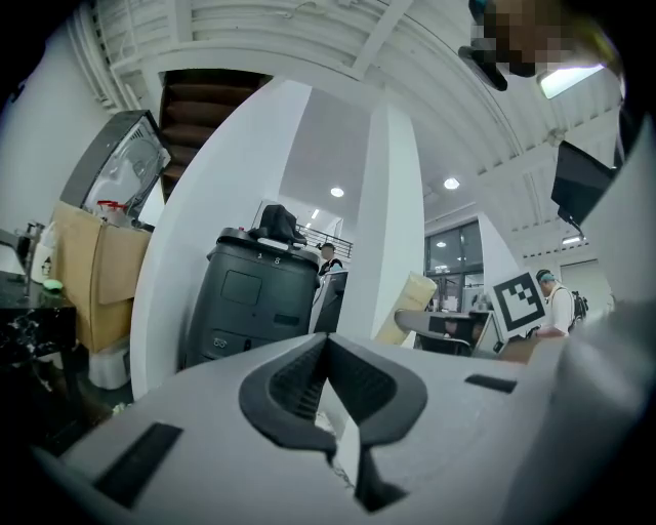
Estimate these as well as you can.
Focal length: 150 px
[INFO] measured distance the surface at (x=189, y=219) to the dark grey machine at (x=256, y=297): 45.9 cm
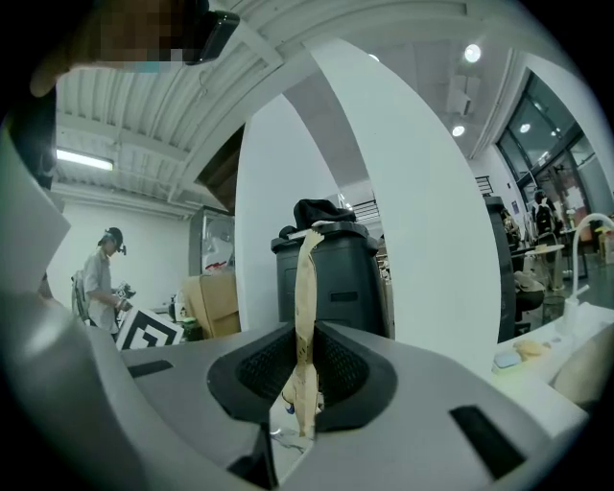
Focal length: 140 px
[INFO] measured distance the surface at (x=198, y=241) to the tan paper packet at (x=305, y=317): 181.4 cm
